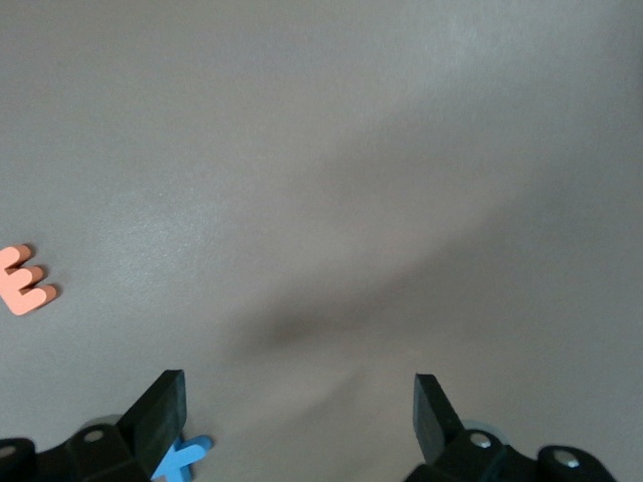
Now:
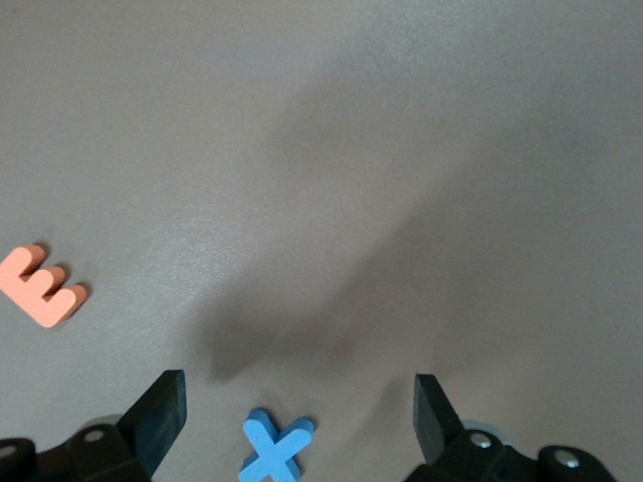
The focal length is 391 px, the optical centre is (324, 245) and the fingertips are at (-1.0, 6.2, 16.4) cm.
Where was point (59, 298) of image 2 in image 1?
[32, 294]
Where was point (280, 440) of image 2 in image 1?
[180, 450]
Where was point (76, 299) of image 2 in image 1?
[47, 297]
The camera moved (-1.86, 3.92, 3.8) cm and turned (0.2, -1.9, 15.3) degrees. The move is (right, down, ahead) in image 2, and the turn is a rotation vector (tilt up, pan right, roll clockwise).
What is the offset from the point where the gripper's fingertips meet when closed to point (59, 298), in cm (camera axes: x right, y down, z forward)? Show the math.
Match in image 1: (32, 294)
Lens distortion: small
With the camera's turn undone = (32, 294) rotated by (-0.2, 1.9, -15.3) degrees = (74, 366)
Disparity in y = 366 - 298 = 68 px
Pixels from centre = 366 - 245 = 121 px
Depth = (focal length * move down - pixels from centre * move ahead) / disparity = (391 * 3.92 - 121 * 3.8) / 68 = (1532.72 - 459.8) / 68 = 1072.92 / 68 = 15.8 cm
Right of the camera: about -10.9 cm
Down from the camera: about 2.2 cm
From the fingertips = (right, down, depth) - fingertips = (-10.9, 2.2, 15.8) - (-1.0, 6.2, 16.4) = (-9.9, -4.0, -0.6) cm
Between the fingers? no
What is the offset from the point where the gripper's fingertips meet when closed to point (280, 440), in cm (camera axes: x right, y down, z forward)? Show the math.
Match in image 1: (180, 450)
Lens distortion: small
With the camera's turn undone = (180, 450) rotated by (-0.2, 1.9, -15.3) degrees = (253, 479)
Disparity in y = 479 - 440 = 39 px
Pixels from centre = 479 - 245 = 234 px
Depth = (focal length * move down - pixels from centre * move ahead) / disparity = (391 * 3.92 - 234 * 3.8) / 39 = (1532.72 - 889.2) / 39 = 643.52 / 39 = 16.5 cm
Right of the camera = (x - centre x) * depth / focal length = (280 - 324) * 16.5 / 391 = -1.9 cm
Down from the camera = (y - centre y) * depth / focal length = (440 - 245) * 16.5 / 391 = 8.2 cm
From the fingertips = (right, down, depth) - fingertips = (-1.9, 8.2, 16.5) - (-1.0, 6.2, 16.4) = (-0.9, 2.0, 0.1) cm
Between the fingers? no
